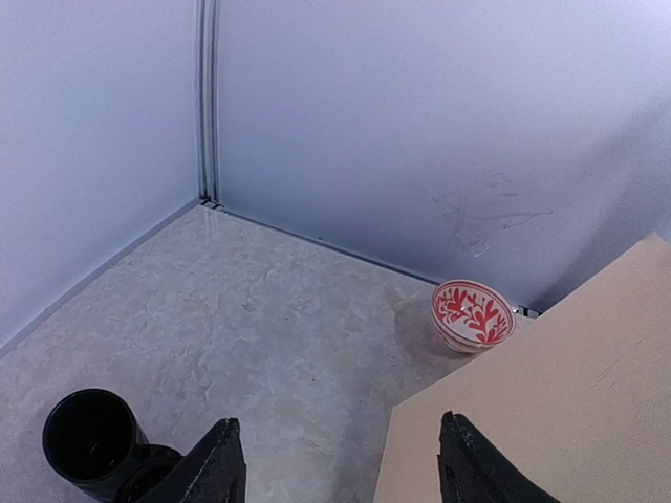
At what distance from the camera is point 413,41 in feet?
1.527

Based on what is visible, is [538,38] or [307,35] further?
[307,35]

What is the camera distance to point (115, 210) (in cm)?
52.5

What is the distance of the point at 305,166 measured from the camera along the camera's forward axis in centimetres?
64.0

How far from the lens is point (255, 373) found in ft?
1.315

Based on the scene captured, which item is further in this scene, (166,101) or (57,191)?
(166,101)

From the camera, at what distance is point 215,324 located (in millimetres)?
451

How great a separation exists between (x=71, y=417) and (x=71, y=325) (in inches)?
7.98

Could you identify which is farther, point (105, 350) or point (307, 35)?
point (307, 35)

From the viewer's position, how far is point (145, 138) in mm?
532

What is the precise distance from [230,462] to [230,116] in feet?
2.167

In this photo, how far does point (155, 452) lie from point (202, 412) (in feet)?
0.357

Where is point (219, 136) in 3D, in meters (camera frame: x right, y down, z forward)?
(-0.227, -0.225, 0.673)

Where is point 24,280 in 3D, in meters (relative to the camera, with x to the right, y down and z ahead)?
(-0.431, 0.039, 0.383)

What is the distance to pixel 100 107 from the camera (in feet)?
1.391

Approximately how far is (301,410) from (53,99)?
0.486 meters

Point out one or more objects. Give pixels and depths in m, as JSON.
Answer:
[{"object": "dark cup", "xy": [89, 440], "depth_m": 0.262}, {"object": "red-patterned bowl", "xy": [472, 314], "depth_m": 0.492}]

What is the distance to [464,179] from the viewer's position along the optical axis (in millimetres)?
547
